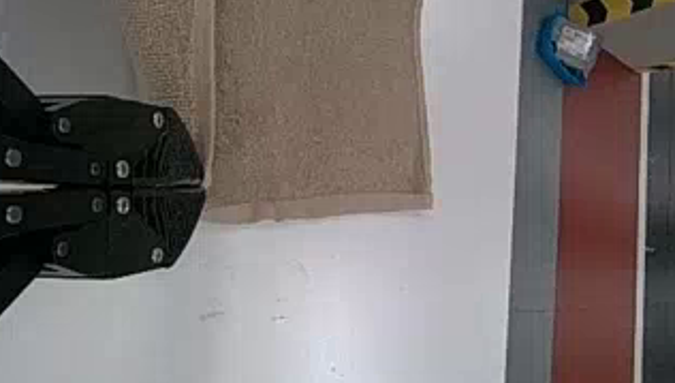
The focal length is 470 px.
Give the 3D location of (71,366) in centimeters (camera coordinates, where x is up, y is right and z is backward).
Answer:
(-9.5, -14.4, -25.8)

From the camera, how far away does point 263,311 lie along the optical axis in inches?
12.72

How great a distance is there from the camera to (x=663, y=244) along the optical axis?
8.861ft

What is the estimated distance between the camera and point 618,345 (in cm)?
232.2

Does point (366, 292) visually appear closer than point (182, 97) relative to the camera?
No

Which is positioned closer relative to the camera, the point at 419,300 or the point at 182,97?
the point at 182,97

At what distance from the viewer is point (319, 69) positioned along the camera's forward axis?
0.35 m

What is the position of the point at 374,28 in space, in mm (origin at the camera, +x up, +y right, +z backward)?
(135, 31, -381)

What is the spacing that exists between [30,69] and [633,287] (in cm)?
287.9

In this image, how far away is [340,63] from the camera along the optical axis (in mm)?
361

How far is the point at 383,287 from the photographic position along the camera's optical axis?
1.257 ft

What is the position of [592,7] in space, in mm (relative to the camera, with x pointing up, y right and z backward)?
(841, 1168, -2042)

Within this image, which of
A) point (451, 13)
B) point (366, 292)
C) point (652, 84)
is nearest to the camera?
point (366, 292)

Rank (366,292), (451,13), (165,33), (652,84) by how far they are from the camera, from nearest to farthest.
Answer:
(165,33) → (366,292) → (451,13) → (652,84)

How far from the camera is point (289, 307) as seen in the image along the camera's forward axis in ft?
1.10

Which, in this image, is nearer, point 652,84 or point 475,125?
point 475,125

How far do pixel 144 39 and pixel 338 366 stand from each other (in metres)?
0.26

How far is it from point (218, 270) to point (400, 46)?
238 millimetres

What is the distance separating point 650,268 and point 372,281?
2.85 metres

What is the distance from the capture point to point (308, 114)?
34.3 centimetres

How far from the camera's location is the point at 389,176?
15.24 inches

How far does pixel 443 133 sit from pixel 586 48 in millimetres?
1857

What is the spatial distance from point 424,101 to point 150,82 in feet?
0.76
